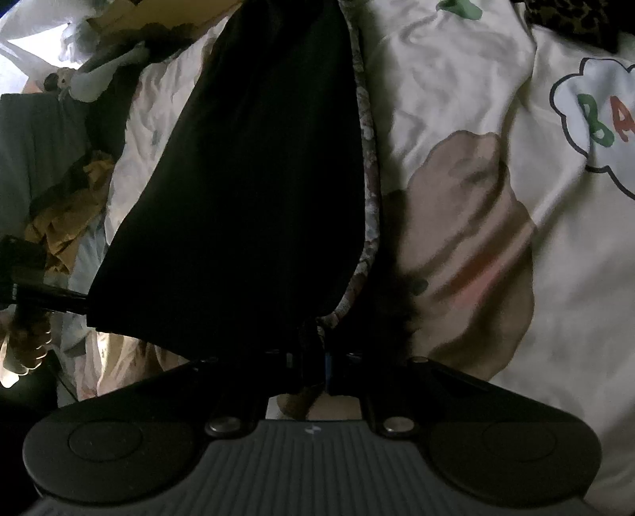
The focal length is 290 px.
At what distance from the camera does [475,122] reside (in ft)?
0.55

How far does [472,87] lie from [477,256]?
0.13 m

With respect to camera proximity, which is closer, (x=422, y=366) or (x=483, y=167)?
(x=422, y=366)

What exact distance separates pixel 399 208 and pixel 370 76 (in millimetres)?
140

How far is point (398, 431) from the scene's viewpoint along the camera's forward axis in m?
0.05

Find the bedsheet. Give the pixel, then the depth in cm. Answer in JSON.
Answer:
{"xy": [476, 119], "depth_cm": 16.6}

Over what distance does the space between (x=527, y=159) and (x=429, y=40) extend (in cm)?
15.1

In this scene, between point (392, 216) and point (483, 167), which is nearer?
point (483, 167)

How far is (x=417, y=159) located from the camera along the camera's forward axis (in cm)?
19.1

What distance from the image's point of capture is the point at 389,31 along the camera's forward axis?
0.716 feet

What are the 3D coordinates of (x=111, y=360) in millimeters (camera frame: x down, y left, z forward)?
(153, 341, 395)

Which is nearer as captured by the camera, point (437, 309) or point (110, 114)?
point (437, 309)

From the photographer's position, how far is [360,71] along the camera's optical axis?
0.699ft

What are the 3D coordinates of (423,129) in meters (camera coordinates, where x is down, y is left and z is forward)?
(-0.104, -0.081, 0.192)

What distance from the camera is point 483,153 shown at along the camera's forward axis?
0.16 m

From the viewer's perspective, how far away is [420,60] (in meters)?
0.20

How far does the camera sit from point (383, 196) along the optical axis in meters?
0.20

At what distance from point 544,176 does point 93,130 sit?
968 millimetres
